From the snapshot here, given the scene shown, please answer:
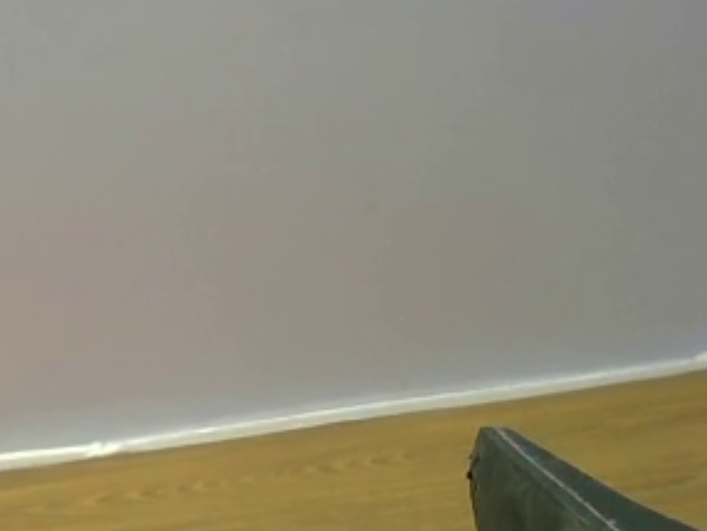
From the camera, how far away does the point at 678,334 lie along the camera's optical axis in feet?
2.631

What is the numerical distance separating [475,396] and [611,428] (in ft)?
0.372

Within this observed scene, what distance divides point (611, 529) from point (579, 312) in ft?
2.318

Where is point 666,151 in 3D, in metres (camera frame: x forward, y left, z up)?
(0.745, -0.225, 0.081)

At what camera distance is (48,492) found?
75.3 centimetres

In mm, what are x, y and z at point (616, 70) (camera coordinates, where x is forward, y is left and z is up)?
(720, -183, 136)

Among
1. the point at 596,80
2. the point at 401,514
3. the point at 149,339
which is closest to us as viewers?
the point at 401,514

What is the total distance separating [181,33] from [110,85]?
6.6 centimetres

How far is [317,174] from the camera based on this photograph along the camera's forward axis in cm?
74.2

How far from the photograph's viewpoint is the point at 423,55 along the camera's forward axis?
2.330 ft

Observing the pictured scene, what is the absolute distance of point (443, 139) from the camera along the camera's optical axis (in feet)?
2.412

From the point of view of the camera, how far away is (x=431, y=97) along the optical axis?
0.722 m

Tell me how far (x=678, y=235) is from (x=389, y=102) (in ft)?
0.800

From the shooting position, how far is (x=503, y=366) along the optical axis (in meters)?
0.808

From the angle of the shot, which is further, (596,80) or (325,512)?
(596,80)

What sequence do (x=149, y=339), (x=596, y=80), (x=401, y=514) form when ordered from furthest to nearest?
(x=149, y=339) → (x=596, y=80) → (x=401, y=514)

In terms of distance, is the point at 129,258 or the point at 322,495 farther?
the point at 129,258

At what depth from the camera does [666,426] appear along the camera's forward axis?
0.716 meters

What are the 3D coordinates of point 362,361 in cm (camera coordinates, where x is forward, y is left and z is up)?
(80.4, -0.6, -8.0)

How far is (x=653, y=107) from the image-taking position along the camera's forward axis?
732 mm

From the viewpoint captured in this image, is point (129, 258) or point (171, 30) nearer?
point (171, 30)

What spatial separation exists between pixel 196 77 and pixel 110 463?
32.0 cm

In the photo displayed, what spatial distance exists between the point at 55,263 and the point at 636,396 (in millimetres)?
462
